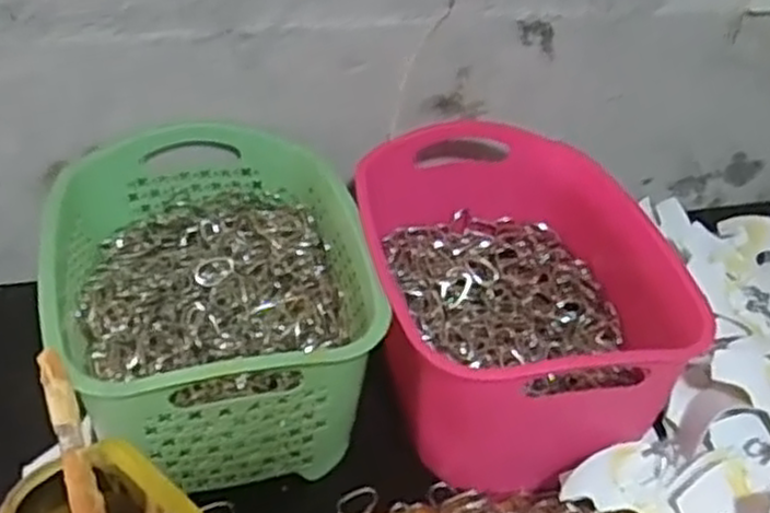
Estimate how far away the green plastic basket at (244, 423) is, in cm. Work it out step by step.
Opposite edges: (212, 123), (212, 490)
Actual size ≈ 25.2 cm
Size in pixels = 490 - 123 = 367 px
Focal length ≈ 820 px
Depth = focal length * actual size / size in pixels = 820 * 25.2 / 367 = 56.3 cm
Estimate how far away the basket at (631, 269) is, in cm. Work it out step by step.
Opposite edges: (503, 123), (503, 494)
Actual size ≈ 26.5 cm
Size in pixels = 494 - 123 = 371 px
Depth = focal length * actual size / size in pixels = 820 * 26.5 / 371 = 58.6 cm
